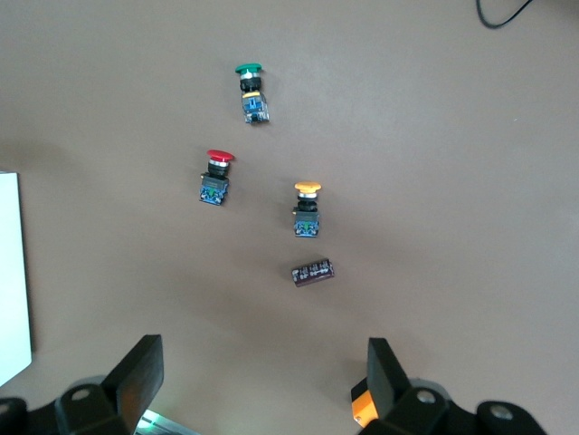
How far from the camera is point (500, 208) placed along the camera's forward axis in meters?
0.518

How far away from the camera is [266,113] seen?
1.668ft

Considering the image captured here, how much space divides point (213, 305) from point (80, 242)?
0.252 metres

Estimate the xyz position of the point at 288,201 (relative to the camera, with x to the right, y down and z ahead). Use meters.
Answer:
(-0.006, -0.027, 0.544)

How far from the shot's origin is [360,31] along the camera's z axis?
485mm

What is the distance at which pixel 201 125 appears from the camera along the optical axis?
532 mm

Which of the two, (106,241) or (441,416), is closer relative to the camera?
(441,416)

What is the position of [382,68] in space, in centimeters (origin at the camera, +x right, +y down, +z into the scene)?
(12.8, -21.2, 49.2)

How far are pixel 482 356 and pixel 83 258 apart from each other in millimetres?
689

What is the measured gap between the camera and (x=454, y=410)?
10.6 centimetres

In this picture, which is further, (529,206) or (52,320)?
(52,320)

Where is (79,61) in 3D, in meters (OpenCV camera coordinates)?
(-0.324, -0.240, 0.528)

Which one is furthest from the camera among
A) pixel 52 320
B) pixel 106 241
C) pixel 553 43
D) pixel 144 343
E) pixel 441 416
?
pixel 52 320

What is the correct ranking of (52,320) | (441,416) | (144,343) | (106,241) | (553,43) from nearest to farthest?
1. (441,416)
2. (144,343)
3. (553,43)
4. (106,241)
5. (52,320)

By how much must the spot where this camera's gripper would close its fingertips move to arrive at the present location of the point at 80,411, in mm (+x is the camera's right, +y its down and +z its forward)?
(-49, -5, -65)

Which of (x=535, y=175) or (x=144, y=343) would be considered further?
(x=535, y=175)

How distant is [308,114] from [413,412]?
1.527 ft

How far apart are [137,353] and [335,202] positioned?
432mm

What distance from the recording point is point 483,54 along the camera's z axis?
0.477 m

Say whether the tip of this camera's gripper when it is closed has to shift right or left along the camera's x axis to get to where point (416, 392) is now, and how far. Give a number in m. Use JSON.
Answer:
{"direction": "right", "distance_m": 0.049}

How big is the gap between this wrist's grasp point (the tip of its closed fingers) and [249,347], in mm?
473

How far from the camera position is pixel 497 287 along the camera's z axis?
1.781ft

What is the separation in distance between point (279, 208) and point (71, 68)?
0.384 metres

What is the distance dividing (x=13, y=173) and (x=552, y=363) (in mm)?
927

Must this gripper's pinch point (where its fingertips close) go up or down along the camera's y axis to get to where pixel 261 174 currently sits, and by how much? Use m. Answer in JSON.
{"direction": "up", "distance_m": 0.128}

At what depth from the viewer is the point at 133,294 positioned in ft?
1.977

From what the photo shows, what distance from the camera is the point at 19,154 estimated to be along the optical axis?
22.37 inches
